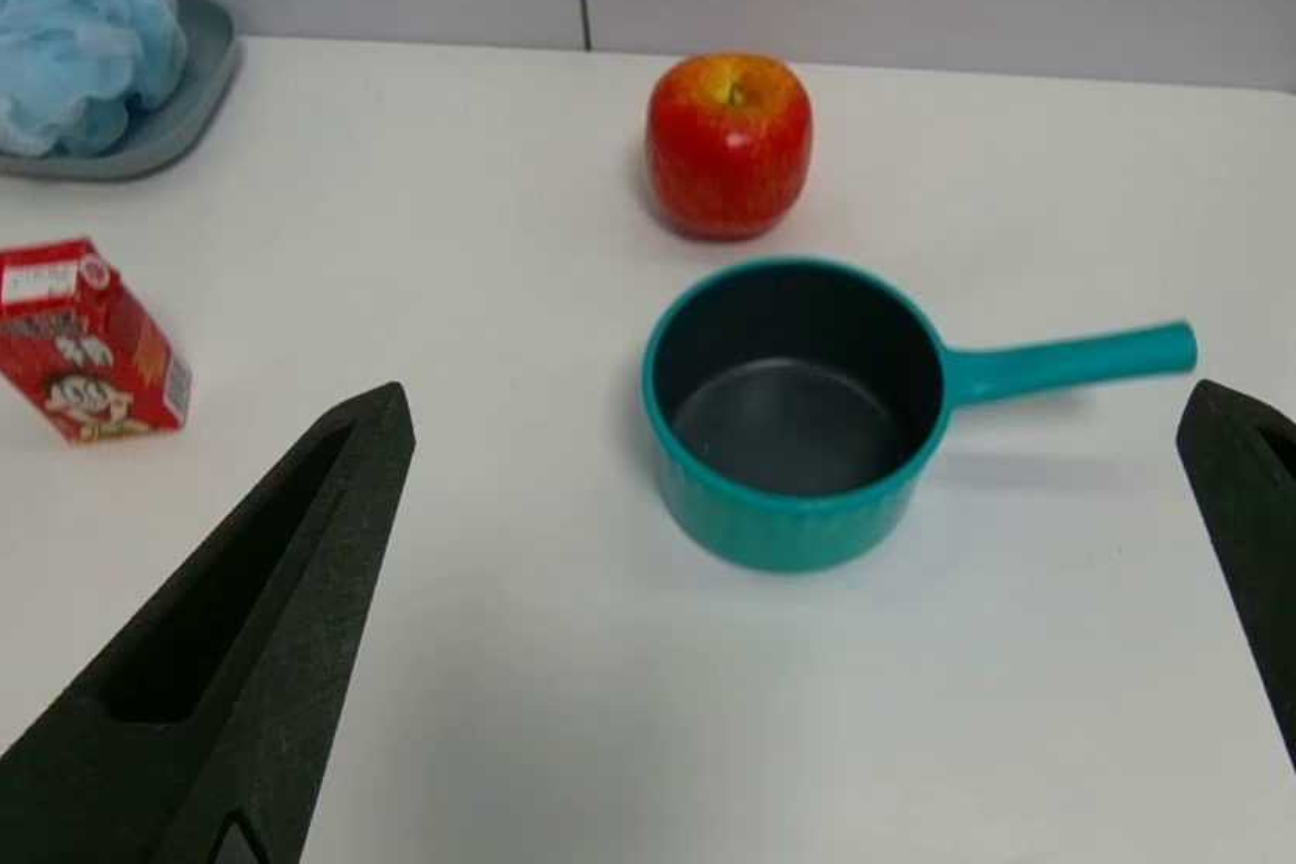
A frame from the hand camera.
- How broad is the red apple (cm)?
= 7.5
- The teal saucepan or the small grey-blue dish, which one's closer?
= teal saucepan
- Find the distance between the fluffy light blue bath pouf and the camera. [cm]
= 43.6
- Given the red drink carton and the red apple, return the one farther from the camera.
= red apple
